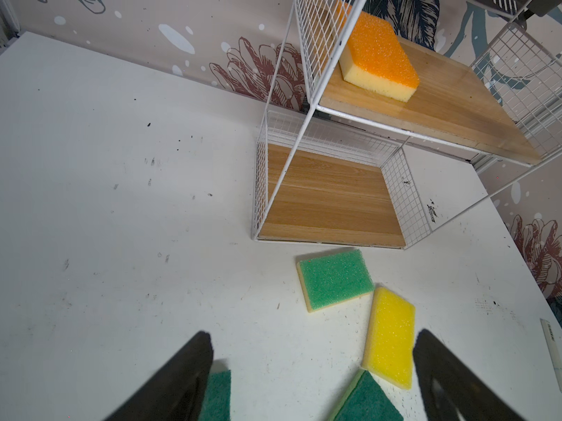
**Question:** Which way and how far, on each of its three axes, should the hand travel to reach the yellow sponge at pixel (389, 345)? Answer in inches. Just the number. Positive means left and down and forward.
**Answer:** (-4.6, +9.4, +6.3)

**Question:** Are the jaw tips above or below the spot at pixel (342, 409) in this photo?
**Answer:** above

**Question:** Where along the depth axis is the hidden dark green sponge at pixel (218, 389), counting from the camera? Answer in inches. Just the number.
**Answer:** 9.8

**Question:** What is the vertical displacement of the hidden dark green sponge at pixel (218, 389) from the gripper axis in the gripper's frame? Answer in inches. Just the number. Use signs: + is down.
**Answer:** +7.4

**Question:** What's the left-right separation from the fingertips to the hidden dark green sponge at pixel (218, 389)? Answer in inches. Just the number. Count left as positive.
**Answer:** +3.8

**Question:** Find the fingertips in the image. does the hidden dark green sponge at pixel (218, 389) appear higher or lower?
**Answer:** lower

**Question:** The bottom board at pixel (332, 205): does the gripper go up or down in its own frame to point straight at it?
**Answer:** down

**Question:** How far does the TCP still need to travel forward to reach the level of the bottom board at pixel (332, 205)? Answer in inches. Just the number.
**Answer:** 13.3

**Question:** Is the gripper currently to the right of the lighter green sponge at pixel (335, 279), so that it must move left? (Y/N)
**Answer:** N

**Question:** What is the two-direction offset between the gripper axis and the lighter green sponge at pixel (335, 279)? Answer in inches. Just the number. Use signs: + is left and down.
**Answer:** (-1.6, +6.8)

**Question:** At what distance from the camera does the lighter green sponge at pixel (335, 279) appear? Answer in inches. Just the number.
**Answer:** 14.4

